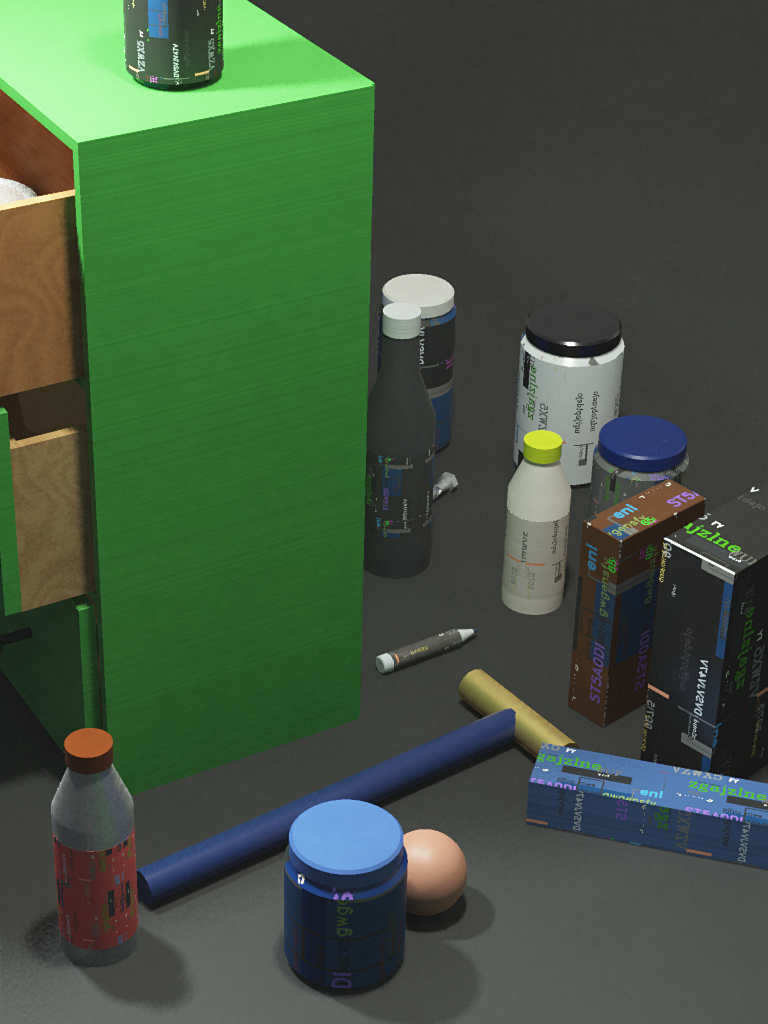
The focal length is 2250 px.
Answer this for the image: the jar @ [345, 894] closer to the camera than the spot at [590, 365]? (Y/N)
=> Y.
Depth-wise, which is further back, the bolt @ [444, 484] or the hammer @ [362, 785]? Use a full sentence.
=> Between the bolt @ [444, 484] and the hammer @ [362, 785], the more distant from the lens is the bolt.
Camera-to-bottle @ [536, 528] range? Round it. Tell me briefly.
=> The bottle @ [536, 528] is at a depth of 6 ft.
